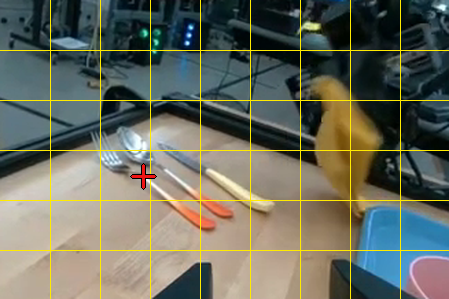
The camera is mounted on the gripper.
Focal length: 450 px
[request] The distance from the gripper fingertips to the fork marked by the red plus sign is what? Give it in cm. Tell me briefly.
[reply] About 43.6 cm straight-line.
